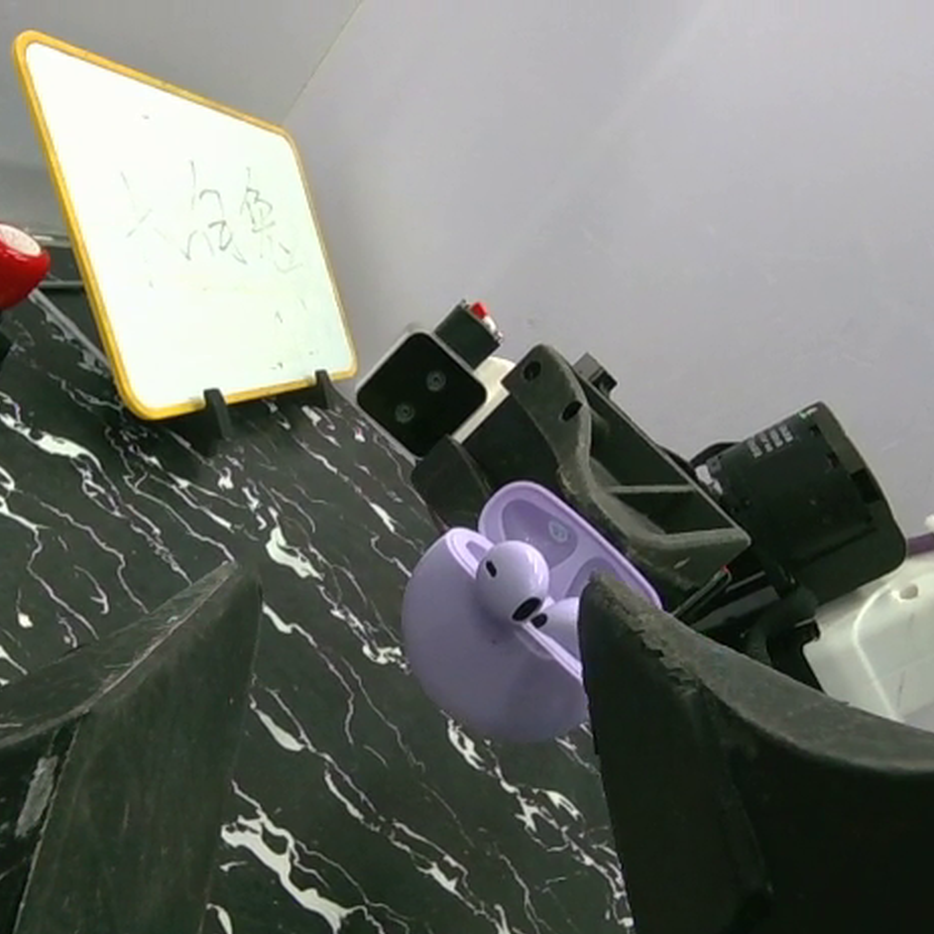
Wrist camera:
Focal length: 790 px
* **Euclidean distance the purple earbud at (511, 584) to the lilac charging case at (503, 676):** 2.1 centimeters.
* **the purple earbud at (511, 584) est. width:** 1.5 centimeters.
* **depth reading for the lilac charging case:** 16.5 centimeters.
